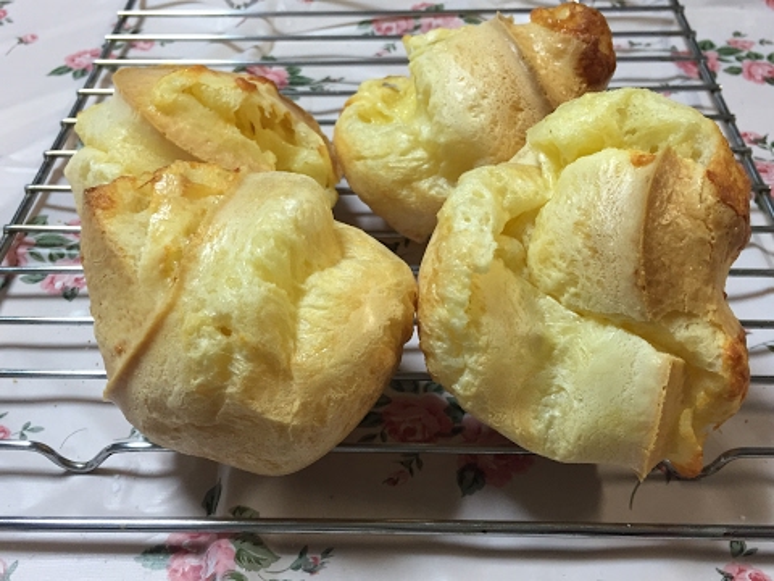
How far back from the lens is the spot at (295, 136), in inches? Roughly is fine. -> 13 in
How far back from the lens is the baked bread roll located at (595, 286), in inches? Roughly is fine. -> 10 in
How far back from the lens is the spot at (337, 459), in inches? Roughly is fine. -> 12 in
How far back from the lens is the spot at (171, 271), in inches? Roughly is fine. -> 10 in
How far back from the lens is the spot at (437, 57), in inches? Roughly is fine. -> 13 in
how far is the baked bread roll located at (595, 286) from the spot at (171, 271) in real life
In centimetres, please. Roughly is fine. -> 10 cm
